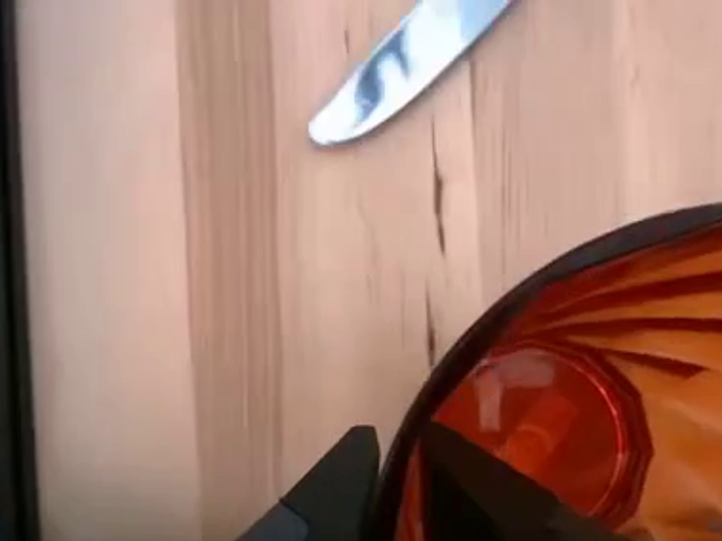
(1) How close are the fingertips to the shiny silver utensil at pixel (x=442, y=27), distance-wise, in centimetres? Tell me briefly.
Solution: About 13 cm straight-line.
